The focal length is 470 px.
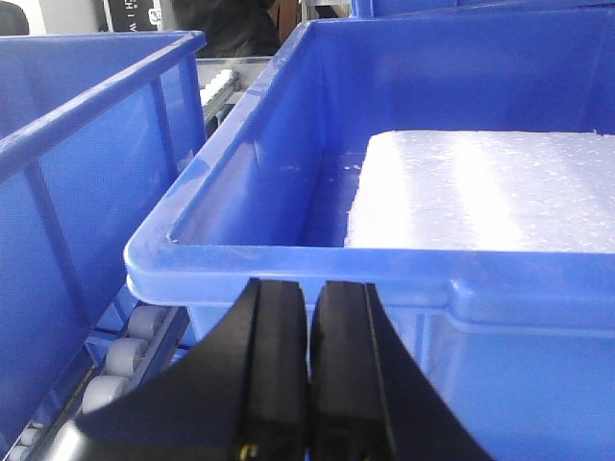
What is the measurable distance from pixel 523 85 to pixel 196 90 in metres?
0.372

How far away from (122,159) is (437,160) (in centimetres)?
27.3

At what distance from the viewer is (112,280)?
395 millimetres

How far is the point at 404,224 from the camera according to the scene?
0.328m

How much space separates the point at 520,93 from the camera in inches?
21.54

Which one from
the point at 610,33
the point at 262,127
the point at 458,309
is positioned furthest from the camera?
the point at 610,33

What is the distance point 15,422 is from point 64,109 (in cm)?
19.8

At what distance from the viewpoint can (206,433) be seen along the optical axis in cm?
6.4

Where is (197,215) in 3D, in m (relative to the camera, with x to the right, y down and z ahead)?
(-0.042, 0.003, 0.200)

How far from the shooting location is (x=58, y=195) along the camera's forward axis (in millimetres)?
321

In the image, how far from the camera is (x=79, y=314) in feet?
1.142

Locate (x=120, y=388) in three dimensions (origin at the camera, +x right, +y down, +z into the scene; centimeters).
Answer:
(-12.2, 12.5, 33.2)

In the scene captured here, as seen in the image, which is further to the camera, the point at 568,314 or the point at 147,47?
the point at 147,47

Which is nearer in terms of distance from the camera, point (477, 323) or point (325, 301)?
point (325, 301)

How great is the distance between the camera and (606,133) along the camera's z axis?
0.506 m

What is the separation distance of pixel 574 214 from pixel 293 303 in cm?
29.2

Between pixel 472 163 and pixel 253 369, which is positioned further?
pixel 472 163

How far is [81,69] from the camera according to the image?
56.5 cm

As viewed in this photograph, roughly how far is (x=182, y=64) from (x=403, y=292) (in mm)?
442

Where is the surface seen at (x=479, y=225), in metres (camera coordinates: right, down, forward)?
(0.123, 0.011, 0.320)

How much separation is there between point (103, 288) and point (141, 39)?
12.14 inches

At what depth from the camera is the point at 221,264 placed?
149mm

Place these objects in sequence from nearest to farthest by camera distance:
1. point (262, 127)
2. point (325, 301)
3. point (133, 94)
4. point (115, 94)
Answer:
point (325, 301) → point (262, 127) → point (115, 94) → point (133, 94)
